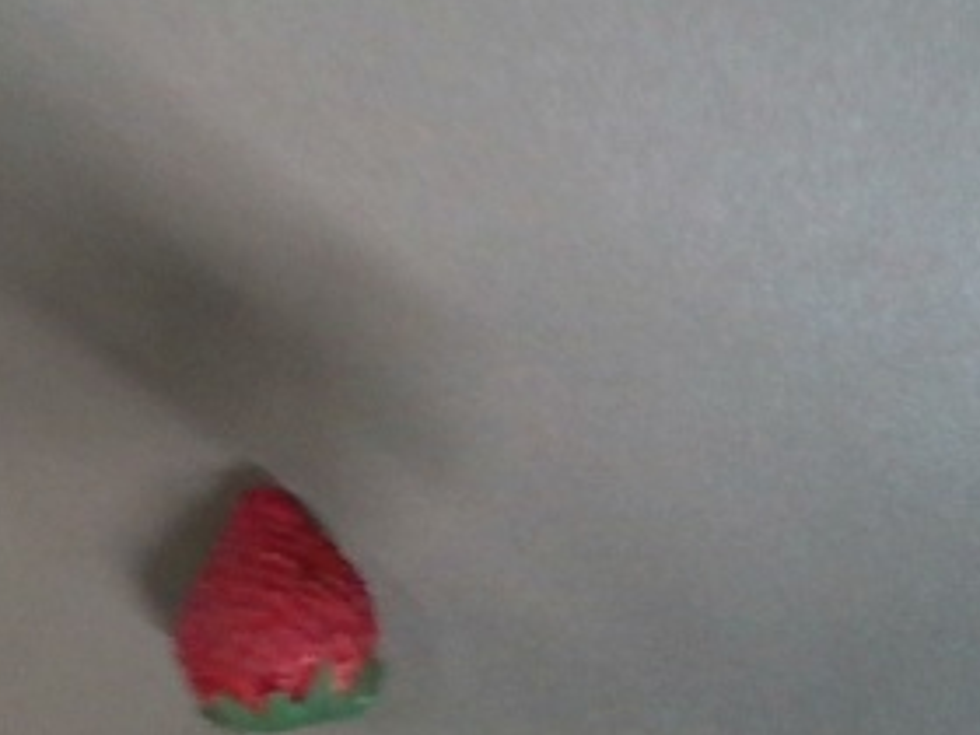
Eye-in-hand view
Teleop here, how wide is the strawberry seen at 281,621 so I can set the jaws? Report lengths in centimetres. Approximately 3.0 centimetres
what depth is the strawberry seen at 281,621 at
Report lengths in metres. Approximately 0.199 metres
